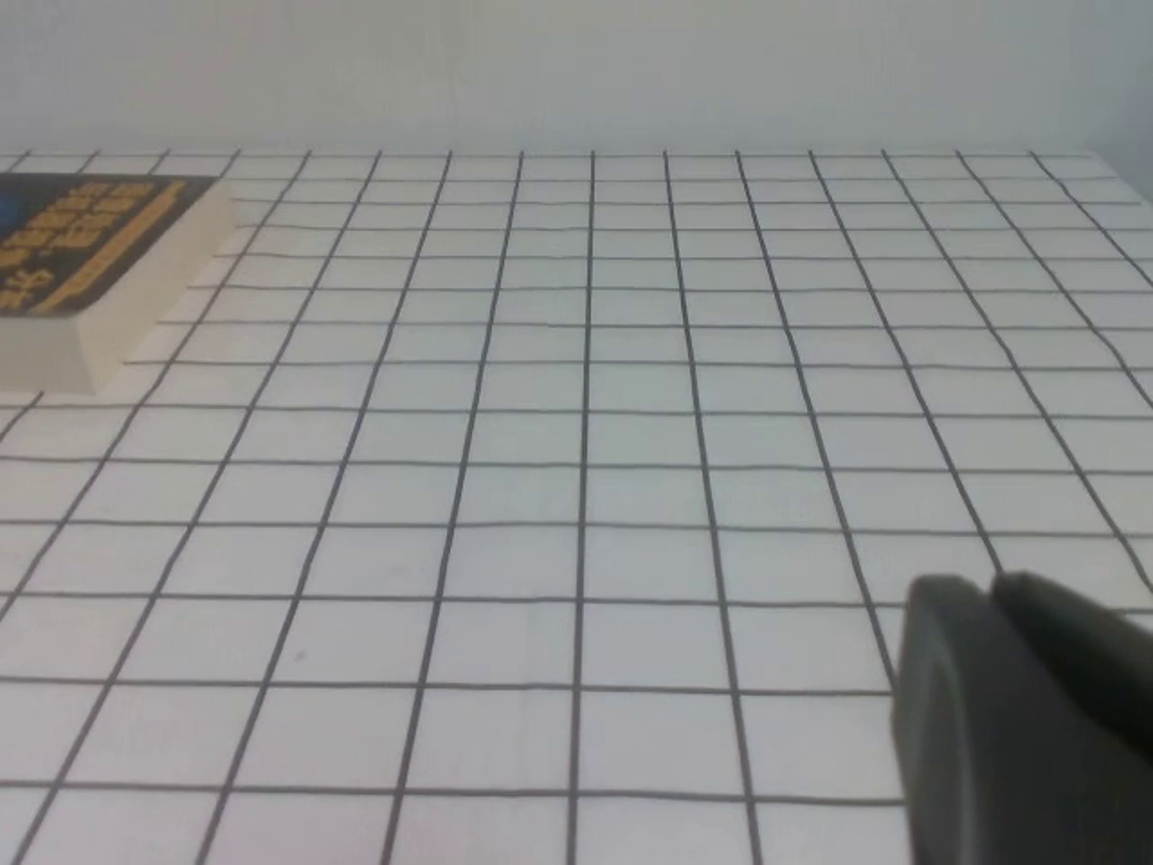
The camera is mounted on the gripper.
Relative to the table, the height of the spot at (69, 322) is 1.3 inches.
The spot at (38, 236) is 1.4 inches above the table.
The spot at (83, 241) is 1.4 inches above the table.
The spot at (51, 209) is 1.4 inches above the table.
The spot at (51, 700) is 0.0 inches above the table.
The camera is 9.6 inches above the table.
